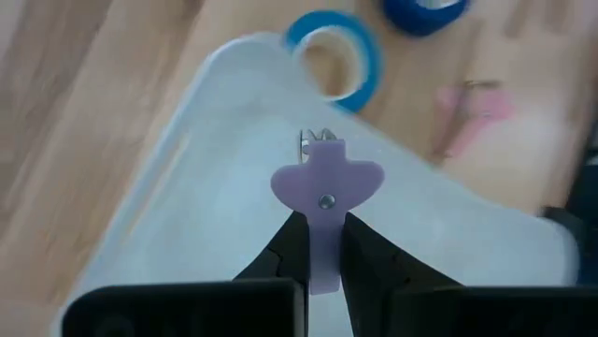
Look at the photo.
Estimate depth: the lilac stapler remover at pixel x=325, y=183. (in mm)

Roughly 91 mm from the viewpoint.

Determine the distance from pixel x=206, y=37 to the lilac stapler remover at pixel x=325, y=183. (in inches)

Just about 5.4 in.

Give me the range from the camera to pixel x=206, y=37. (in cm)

18.0 cm, roughly.

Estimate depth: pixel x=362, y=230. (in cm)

About 8.7 cm from the camera.

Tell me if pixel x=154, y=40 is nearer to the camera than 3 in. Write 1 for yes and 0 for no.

0

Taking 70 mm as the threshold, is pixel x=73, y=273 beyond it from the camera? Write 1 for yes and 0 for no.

1

